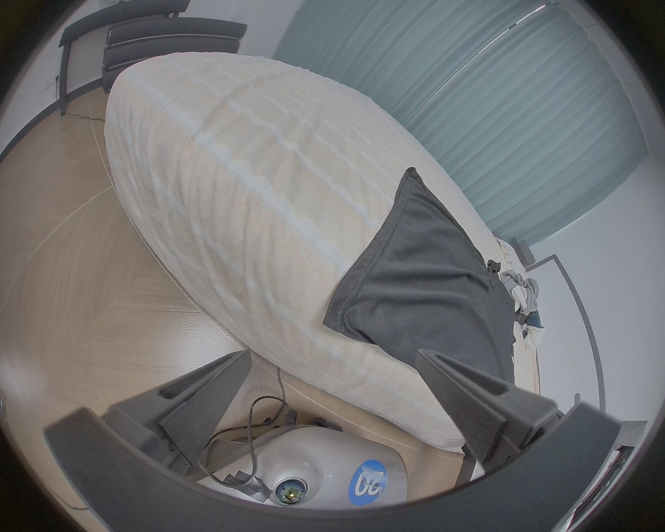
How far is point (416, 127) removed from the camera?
1187 millimetres

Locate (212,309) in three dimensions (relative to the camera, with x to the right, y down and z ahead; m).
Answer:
(-0.198, 0.072, 0.261)

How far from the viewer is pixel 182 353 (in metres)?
0.336

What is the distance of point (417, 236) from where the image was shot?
23.2cm

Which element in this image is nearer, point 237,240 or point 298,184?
point 237,240

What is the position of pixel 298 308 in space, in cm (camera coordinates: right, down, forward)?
(-2.9, 3.7, 15.3)

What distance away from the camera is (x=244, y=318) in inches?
8.51

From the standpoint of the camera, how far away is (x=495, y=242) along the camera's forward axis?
1.077 metres

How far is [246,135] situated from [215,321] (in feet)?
1.464

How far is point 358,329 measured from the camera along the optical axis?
0.138 metres

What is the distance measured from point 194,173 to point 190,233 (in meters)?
0.064

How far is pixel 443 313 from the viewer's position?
0.644 ft

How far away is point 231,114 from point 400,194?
269 millimetres

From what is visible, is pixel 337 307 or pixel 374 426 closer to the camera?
pixel 337 307

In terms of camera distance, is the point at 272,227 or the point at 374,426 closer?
the point at 272,227

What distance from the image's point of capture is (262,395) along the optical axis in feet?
1.282

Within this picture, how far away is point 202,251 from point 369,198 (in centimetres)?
20.7

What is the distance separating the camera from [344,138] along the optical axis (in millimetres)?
276

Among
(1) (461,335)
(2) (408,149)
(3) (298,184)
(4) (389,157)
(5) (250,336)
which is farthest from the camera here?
(2) (408,149)

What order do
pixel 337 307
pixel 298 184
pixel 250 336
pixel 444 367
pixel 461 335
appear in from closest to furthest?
pixel 444 367
pixel 337 307
pixel 298 184
pixel 461 335
pixel 250 336

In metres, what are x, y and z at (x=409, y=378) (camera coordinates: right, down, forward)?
(0.087, 0.125, 0.171)

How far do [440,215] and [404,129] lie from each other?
1.006m

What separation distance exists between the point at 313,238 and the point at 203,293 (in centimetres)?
21.2
